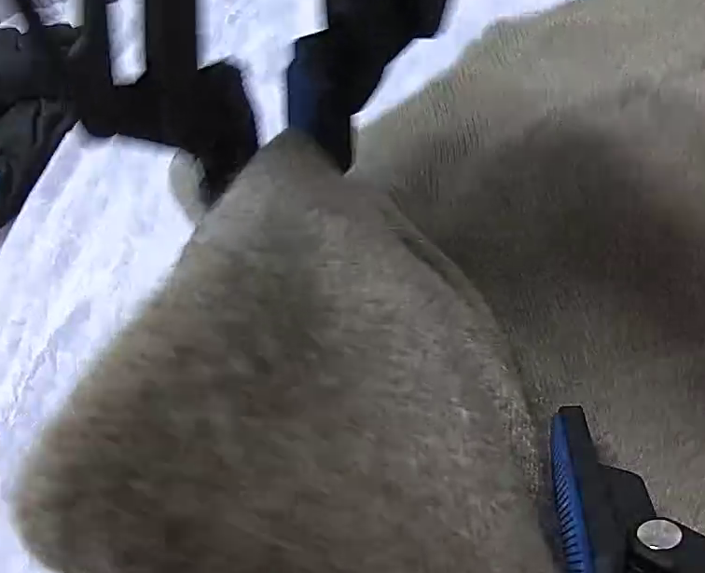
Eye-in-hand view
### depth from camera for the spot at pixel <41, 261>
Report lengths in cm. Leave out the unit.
38.9

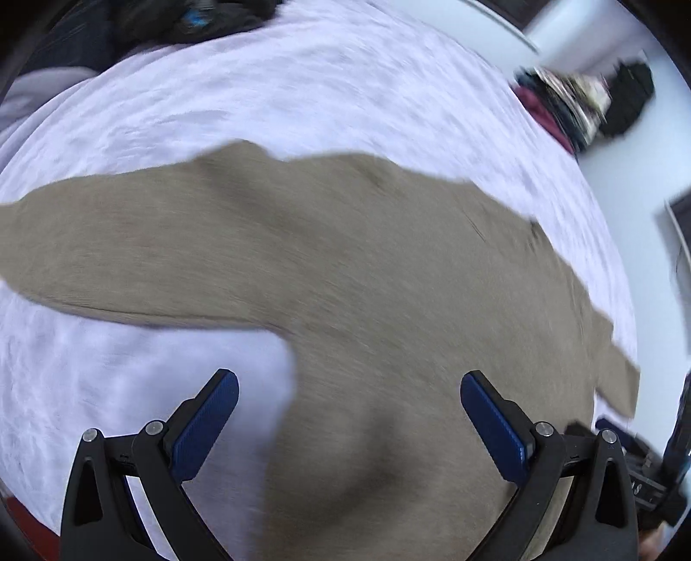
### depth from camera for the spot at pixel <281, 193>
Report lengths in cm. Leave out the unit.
20.9

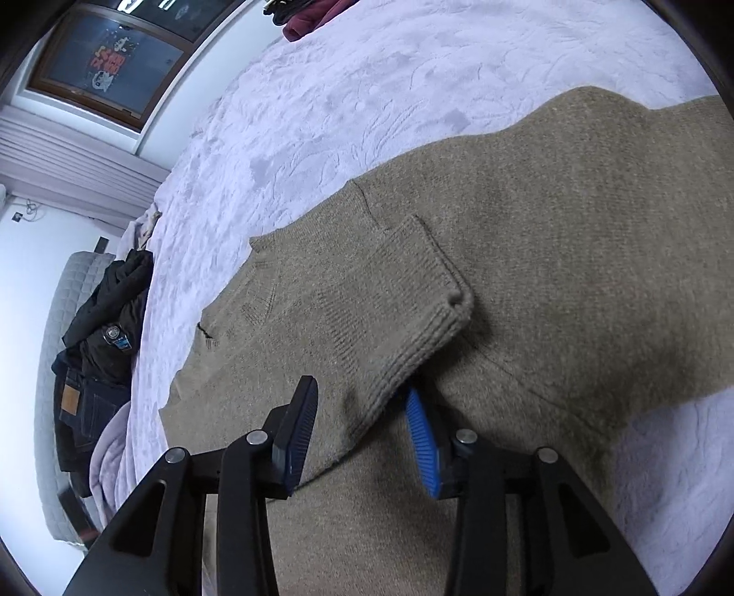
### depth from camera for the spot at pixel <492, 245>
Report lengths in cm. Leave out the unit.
10.5

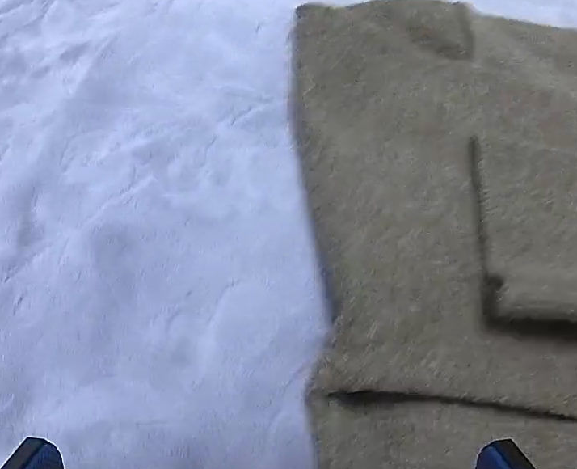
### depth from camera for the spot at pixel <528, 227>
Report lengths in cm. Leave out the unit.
16.4

